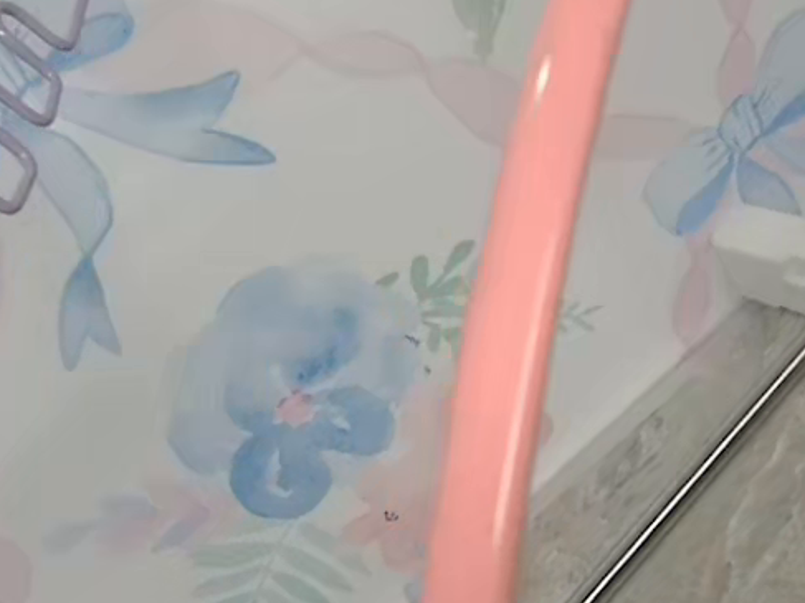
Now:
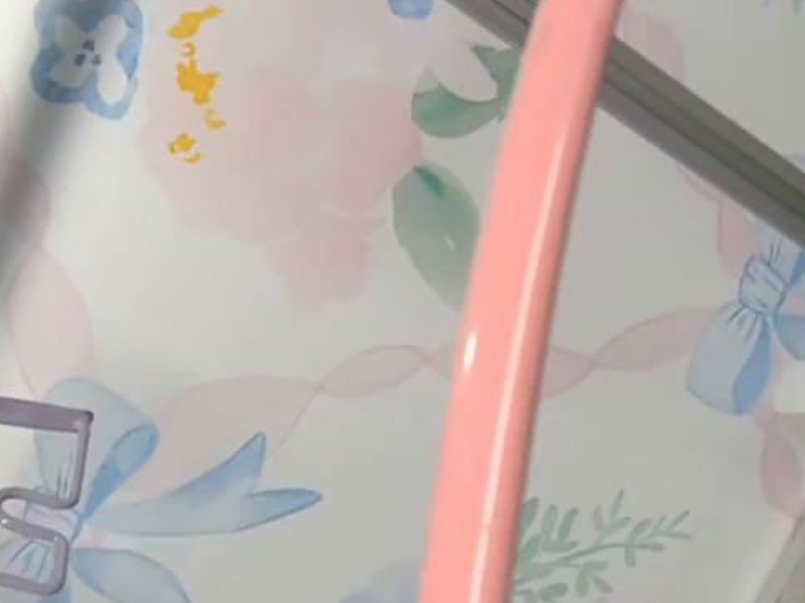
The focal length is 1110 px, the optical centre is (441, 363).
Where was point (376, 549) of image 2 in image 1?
[310, 233]
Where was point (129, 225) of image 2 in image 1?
out of view
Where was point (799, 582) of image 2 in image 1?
[678, 400]
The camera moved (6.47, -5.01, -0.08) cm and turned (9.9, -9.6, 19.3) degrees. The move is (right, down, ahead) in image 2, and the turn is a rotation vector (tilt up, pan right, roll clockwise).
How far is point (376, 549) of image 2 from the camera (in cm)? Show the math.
Match in image 1: (310, 233)
Lens distortion: small, but non-square pixels can throw off triangulation
Depth by eye ≈ 62.1 cm
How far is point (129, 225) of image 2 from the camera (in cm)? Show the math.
Match in image 1: out of view, so can't triangulate
Depth by eye ≈ 57.2 cm
